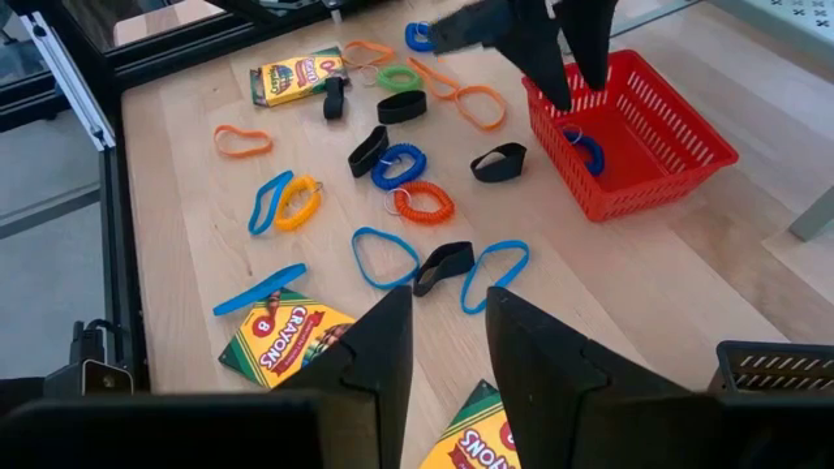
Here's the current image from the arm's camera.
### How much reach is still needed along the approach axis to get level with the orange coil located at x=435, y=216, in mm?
258 millimeters

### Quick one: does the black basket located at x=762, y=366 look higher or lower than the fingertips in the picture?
lower

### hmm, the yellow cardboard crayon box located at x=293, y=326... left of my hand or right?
left

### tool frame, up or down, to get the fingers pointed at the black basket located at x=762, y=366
down

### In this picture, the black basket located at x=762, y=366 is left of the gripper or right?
right

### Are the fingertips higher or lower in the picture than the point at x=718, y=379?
higher

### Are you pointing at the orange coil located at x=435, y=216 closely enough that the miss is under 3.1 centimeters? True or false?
false

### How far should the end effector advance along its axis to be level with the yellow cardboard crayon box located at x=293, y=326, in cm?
18.0 centimeters

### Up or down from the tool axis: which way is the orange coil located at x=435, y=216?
down

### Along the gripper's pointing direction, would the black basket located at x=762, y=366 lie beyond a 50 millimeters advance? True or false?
true

